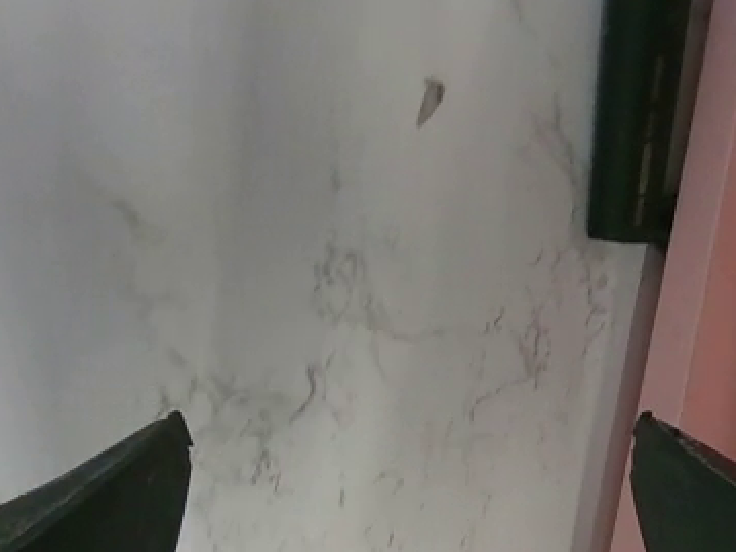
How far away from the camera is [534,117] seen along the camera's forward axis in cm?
22.5

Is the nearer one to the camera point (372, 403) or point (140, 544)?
point (140, 544)

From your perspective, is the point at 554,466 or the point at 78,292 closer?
the point at 78,292

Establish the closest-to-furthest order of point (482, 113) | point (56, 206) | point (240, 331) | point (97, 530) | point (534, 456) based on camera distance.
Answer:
point (97, 530)
point (56, 206)
point (240, 331)
point (482, 113)
point (534, 456)

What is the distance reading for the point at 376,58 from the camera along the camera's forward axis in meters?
0.20

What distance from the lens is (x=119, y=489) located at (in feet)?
0.38

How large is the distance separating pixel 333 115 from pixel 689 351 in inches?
4.71

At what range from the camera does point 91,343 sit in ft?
0.57

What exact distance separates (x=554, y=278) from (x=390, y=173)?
0.06 meters

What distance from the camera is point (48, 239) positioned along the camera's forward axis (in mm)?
168

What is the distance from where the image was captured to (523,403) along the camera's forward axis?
0.23m

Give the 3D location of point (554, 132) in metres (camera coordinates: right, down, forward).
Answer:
(0.054, -0.041, 0.230)

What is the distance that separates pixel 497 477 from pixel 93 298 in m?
0.13

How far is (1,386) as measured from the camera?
0.17m

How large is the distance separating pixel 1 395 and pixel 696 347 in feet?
0.58

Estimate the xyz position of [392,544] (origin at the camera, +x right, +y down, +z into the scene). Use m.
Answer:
(0.007, 0.074, 0.217)

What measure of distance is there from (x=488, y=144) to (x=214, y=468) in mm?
111

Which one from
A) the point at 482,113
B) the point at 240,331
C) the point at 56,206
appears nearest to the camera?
the point at 56,206

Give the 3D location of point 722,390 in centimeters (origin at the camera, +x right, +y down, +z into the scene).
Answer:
(10.5, 3.4, 23.0)

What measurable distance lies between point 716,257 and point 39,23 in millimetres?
179

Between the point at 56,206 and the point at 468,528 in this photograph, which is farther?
the point at 468,528

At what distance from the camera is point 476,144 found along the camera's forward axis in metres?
0.22

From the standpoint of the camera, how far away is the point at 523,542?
0.24 metres
